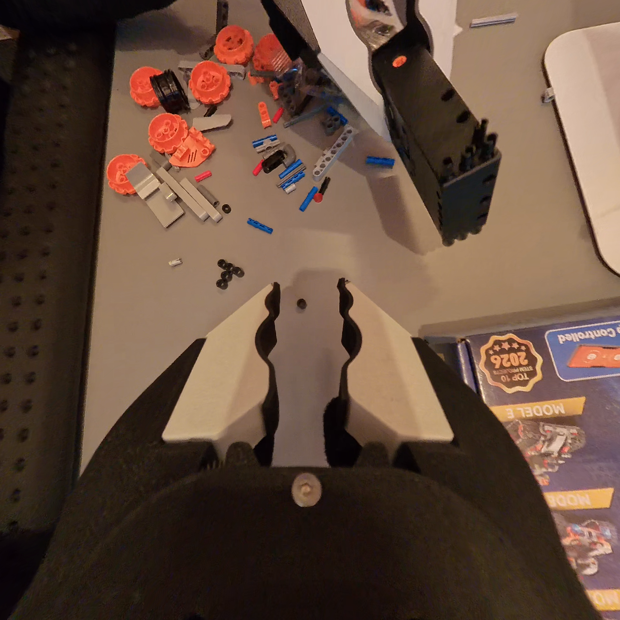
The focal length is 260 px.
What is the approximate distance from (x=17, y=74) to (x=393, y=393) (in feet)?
1.503

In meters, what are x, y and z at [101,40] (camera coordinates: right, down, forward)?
(-0.220, -0.284, 0.274)

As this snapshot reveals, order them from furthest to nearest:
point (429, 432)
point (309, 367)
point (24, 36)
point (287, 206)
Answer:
1. point (24, 36)
2. point (287, 206)
3. point (309, 367)
4. point (429, 432)

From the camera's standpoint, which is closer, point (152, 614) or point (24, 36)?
point (152, 614)

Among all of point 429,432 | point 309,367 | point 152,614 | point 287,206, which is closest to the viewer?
point 152,614

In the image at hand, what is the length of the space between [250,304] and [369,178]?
184 millimetres

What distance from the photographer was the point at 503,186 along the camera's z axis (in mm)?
217

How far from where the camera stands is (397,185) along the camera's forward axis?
0.745 ft

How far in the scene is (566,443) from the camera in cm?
13.2

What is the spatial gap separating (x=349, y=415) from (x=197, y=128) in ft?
0.971

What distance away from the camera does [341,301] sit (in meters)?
0.131

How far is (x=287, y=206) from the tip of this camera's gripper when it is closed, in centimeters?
11.6

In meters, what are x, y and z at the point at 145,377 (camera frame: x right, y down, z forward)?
(-0.141, 0.058, 0.223)

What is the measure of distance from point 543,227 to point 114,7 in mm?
428

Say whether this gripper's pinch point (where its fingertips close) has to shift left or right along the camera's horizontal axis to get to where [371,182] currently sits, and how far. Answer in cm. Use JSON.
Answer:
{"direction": "right", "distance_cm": 5.4}

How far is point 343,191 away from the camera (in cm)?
23.2

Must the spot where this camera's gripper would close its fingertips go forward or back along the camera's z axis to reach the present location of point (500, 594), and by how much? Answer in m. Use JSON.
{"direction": "back", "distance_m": 0.114}

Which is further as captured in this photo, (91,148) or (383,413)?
(91,148)

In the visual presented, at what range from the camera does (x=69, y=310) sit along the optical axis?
225 mm

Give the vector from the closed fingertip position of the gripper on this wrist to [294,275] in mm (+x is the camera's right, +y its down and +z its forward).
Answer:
(-14, -15, 72)

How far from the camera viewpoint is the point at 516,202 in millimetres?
214

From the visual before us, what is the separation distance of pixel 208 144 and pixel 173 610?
0.295m

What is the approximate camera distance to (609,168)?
8.12 inches

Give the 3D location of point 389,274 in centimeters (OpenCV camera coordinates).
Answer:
(6.6, -2.9, 21.6)

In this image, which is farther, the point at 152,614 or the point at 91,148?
the point at 91,148

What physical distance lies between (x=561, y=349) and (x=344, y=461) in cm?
15.5

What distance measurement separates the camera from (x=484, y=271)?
0.683 feet
